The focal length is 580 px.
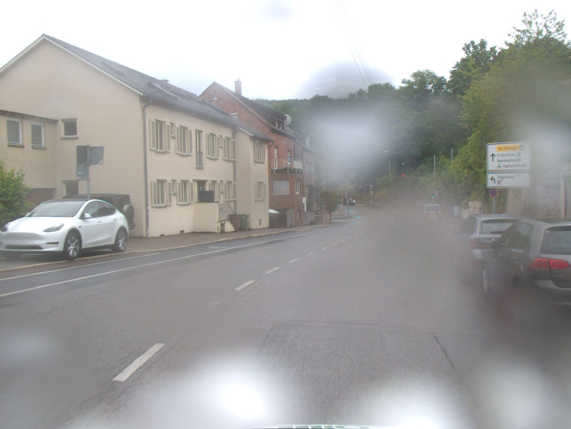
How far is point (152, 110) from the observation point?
28.5 metres

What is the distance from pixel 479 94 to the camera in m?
35.8

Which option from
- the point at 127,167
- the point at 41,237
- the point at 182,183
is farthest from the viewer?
the point at 182,183

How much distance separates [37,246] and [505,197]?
1107 inches

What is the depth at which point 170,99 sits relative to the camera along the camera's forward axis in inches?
1198

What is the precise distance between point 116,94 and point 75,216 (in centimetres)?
1296

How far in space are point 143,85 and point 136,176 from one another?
411 cm

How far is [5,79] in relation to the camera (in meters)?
28.8

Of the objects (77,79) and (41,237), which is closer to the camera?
(41,237)

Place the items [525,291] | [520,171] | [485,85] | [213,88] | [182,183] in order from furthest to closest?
[213,88], [485,85], [182,183], [520,171], [525,291]

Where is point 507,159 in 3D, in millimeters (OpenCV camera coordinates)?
(10066, -2373, 25987)

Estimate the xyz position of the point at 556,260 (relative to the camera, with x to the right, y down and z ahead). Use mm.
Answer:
(3517, 567, 7436)

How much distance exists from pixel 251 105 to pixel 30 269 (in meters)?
42.5

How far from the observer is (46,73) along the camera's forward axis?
28305 millimetres

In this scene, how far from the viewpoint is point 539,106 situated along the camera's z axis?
34.2m

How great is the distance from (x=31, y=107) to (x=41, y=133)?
2029mm

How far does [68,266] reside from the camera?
14589mm

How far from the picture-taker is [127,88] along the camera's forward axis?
27.4m

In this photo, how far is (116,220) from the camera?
59.3 feet

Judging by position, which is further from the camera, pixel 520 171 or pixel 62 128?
pixel 62 128

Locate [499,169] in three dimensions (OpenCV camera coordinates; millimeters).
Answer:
(9810, -1955, 26329)

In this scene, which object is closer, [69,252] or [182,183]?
[69,252]

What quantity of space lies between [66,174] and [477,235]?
2197 cm
